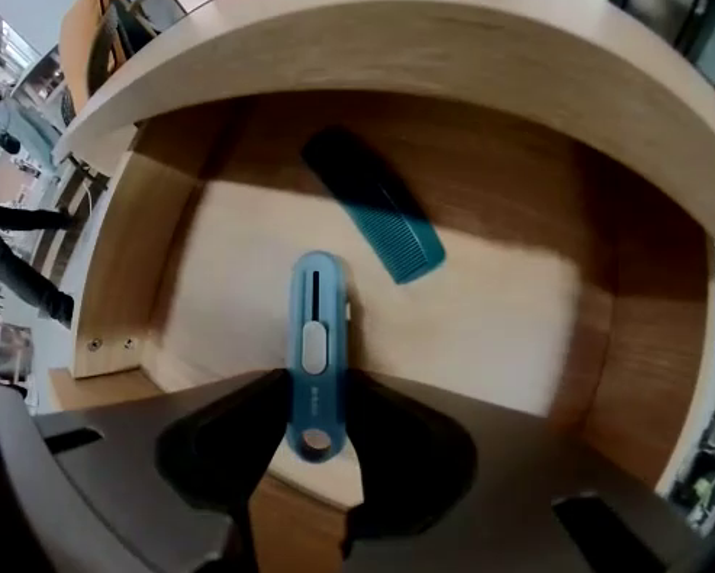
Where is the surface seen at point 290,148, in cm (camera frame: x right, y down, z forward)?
(-4.6, -9.9, 13.4)

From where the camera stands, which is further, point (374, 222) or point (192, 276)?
point (192, 276)

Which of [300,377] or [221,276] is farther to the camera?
[221,276]

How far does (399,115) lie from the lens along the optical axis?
12.3 centimetres

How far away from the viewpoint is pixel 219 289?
5.42 inches

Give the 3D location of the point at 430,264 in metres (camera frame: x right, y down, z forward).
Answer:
(0.038, -0.011, 0.113)

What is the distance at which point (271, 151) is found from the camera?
136 mm

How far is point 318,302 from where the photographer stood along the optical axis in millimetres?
109

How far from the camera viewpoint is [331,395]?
102 millimetres

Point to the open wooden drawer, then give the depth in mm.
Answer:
[508, 319], 116 mm

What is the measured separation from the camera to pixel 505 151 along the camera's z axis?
113mm

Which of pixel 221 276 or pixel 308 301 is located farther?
pixel 221 276

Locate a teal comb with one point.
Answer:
(376, 209)

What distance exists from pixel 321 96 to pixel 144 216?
167 mm

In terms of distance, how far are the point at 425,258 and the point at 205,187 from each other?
17.6cm

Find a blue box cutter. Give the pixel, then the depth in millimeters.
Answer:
[316,330], 107 millimeters

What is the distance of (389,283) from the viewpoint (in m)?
0.126

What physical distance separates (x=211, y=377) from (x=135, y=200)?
0.143m

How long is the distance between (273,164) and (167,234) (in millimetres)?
108

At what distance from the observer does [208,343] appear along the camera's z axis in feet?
0.435
